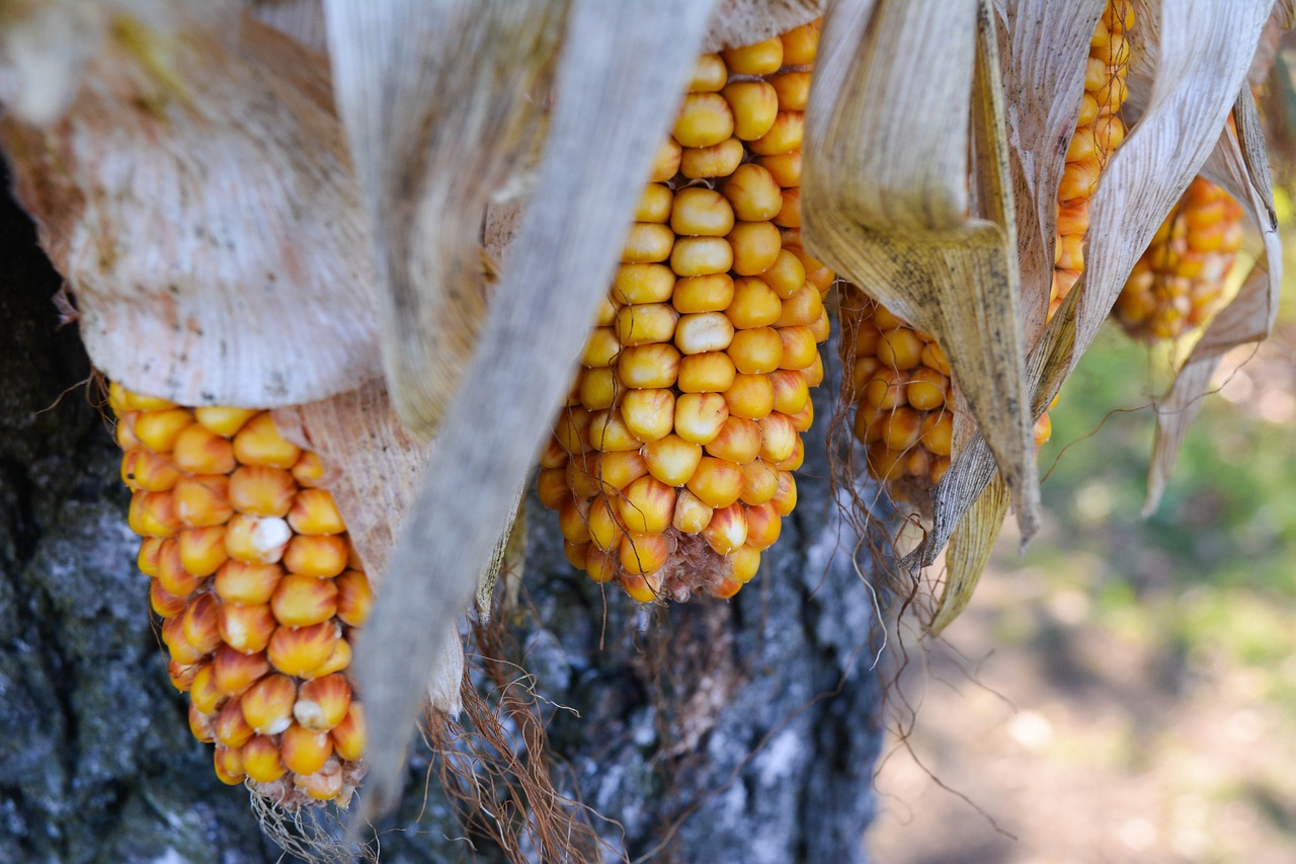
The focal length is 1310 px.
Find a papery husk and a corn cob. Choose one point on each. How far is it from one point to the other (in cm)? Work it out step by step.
Papery husk: at (1240, 309), depth: about 32.6 cm
Corn cob: at (702, 345), depth: about 24.1 cm
Offset across the image: about 13.9 cm
Depth offset = 32.6 - 24.1 = 8.5 cm
Total distance = sqrt(offset across the image^2 + depth offset^2) = sqrt(13.9^2 + 8.5^2) = 16.3 cm
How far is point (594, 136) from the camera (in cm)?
17.6
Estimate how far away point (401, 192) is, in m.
0.190
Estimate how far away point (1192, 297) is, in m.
0.413
